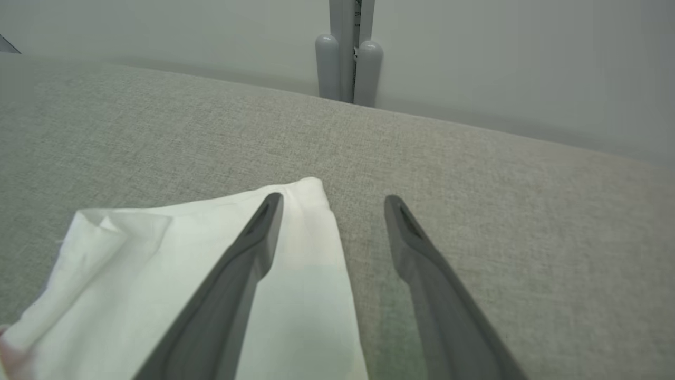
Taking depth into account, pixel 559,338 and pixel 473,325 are 8.8 centimetres apart.
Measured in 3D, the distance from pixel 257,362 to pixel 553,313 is 13.0 centimetres.
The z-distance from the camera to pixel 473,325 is 5.8 centimetres.
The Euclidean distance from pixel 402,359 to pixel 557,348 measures 6.8 centimetres.
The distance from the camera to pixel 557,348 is 10.6 centimetres.
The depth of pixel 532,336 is 10.7 centimetres.
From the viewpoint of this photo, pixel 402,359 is 10.5 centimetres away.
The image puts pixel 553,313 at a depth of 11.1 centimetres.
